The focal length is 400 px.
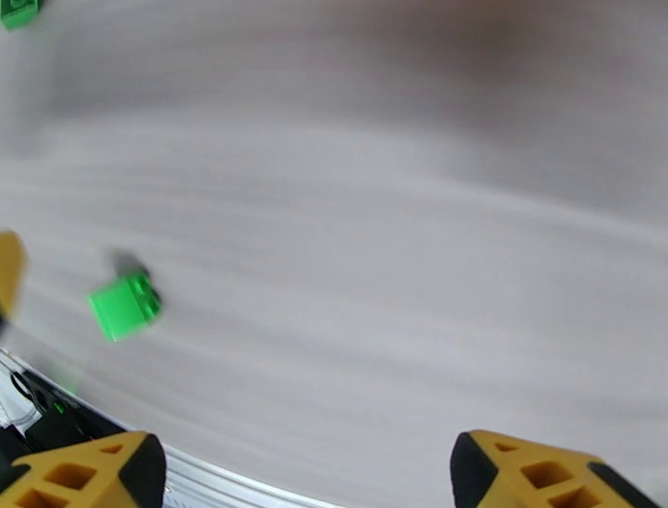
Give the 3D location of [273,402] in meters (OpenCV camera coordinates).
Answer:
(-0.036, 0.091, 0.233)

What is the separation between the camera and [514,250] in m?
0.160

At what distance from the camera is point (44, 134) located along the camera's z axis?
0.702ft

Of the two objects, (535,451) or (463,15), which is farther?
(463,15)

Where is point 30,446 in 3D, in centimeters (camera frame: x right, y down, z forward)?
(-30.2, 19.4, 27.3)

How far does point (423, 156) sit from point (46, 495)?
0.165 meters

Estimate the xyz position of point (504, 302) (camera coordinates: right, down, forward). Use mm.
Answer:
(77, 22, 169)

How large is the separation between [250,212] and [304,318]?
0.060 metres

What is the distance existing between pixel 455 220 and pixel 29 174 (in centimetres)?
29.5

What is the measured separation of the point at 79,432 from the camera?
32.9cm

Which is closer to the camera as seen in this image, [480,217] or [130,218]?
[480,217]

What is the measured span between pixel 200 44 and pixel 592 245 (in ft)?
0.658

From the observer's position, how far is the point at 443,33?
136 millimetres

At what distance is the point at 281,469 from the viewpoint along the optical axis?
26.0cm

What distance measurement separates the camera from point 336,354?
0.675ft

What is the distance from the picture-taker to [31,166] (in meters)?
0.229

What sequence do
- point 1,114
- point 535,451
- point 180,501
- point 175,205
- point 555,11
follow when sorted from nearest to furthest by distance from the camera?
point 535,451, point 555,11, point 175,205, point 1,114, point 180,501

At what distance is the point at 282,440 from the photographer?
24.6cm

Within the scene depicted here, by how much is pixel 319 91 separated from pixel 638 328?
0.190 m

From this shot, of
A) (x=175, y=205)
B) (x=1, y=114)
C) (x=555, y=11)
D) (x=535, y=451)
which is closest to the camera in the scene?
(x=535, y=451)

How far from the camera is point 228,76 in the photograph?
0.547ft

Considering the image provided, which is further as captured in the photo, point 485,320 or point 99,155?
point 99,155

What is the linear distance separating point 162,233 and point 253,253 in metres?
0.058
